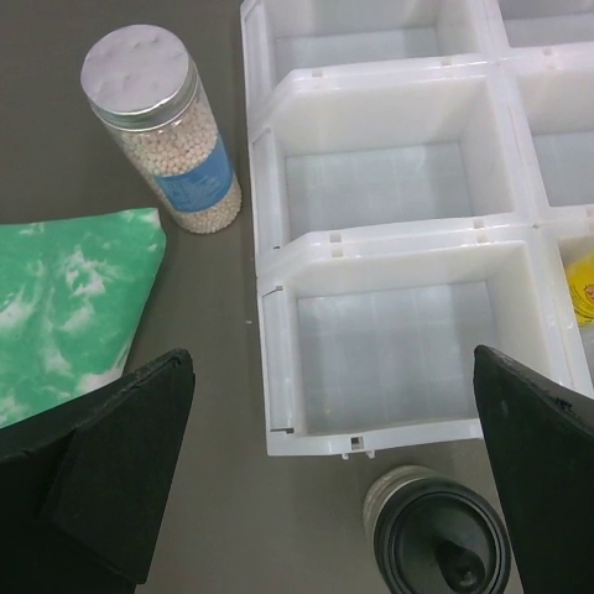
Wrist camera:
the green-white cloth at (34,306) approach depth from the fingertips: 5.1 inches
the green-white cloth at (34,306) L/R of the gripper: left
